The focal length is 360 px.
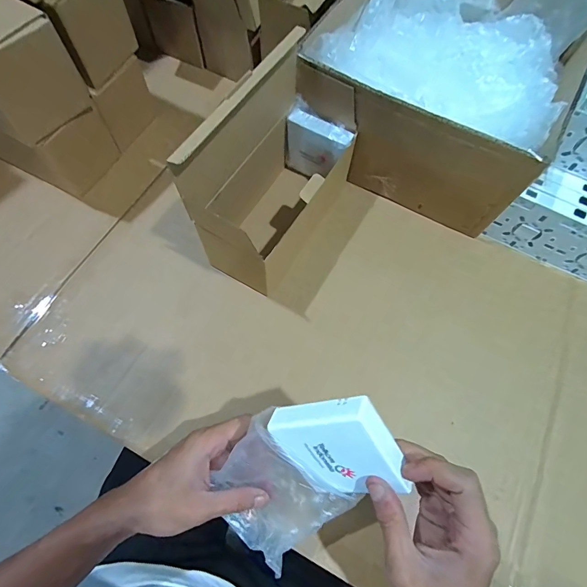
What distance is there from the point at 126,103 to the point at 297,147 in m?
0.249

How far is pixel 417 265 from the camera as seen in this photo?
47.7 centimetres

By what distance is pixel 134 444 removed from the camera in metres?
0.376

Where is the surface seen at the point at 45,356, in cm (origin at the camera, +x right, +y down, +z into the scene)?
(-28.7, 7.3, 41.3)

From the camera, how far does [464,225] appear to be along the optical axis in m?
0.488

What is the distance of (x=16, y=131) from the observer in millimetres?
382

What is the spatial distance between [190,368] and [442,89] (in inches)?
18.52

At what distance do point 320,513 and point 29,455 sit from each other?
41.56 inches

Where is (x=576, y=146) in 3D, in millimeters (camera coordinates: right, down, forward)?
(329, -171, 414)

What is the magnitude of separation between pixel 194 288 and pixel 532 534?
46.6 centimetres

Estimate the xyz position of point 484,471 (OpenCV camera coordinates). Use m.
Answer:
(0.209, 0.195, 0.387)

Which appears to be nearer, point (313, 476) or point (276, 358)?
point (313, 476)

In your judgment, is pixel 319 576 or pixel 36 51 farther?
pixel 319 576

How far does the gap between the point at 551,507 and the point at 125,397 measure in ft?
1.572

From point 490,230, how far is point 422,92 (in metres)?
0.207

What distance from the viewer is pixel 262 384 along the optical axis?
0.444m

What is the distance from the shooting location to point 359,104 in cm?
40.9

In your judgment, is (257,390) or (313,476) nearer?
(313,476)

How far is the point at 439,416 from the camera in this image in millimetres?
409

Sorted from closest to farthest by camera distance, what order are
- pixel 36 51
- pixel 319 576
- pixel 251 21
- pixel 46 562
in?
pixel 46 562 < pixel 36 51 < pixel 319 576 < pixel 251 21

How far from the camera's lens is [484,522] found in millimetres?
230

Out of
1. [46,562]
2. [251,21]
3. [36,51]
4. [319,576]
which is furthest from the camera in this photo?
[251,21]

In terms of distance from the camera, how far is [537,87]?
41.6 cm
